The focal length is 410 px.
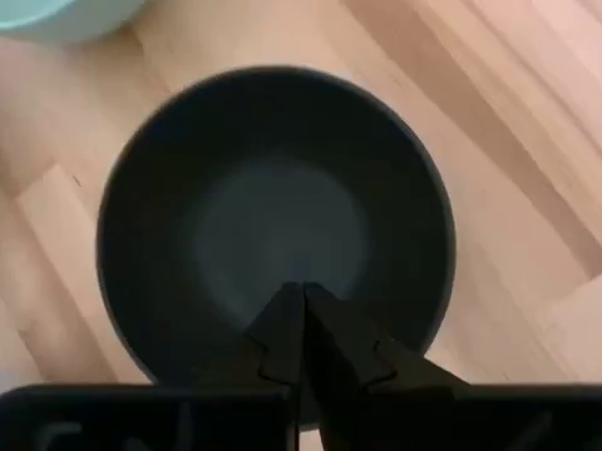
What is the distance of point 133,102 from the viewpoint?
0.248 meters

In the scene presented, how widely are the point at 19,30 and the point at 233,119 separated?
0.112m

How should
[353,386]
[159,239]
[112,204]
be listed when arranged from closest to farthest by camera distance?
[353,386] → [112,204] → [159,239]

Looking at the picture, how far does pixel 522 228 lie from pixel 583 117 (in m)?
0.064

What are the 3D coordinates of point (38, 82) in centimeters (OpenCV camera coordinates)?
(-17.6, -9.7, 25.8)

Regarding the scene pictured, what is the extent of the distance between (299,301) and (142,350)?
0.407ft

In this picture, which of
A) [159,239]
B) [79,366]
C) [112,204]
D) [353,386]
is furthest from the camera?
[79,366]

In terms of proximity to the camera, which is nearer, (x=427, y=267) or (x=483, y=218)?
(x=427, y=267)

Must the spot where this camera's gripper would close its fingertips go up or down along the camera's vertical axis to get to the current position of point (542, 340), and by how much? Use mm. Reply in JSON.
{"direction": "down", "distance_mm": 40}

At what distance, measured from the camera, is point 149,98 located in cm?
24.7

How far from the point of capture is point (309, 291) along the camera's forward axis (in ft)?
0.328

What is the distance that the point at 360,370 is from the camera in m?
0.064

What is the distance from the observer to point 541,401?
0.037 metres

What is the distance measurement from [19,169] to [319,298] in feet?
0.855

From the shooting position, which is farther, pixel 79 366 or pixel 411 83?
pixel 79 366

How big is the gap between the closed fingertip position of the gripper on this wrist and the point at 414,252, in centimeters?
10.2

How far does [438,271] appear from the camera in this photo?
184 mm

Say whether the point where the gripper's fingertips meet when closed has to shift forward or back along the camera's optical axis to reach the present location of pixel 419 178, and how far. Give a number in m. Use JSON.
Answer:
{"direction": "forward", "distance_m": 0.078}

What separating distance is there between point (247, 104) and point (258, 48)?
0.203ft

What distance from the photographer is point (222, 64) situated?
0.792 ft

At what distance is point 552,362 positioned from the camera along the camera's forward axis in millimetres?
217

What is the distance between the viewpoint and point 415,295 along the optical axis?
19.1 cm

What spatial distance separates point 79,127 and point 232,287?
0.483 feet

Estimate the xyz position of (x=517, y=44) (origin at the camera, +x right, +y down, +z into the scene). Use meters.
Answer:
(0.112, -0.095, 0.221)

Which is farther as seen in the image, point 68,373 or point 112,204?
point 68,373

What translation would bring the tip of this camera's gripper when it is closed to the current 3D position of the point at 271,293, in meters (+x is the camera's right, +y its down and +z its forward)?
(-0.018, 0.019, 0.117)

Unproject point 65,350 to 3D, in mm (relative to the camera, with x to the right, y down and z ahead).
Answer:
(-153, 81, 251)
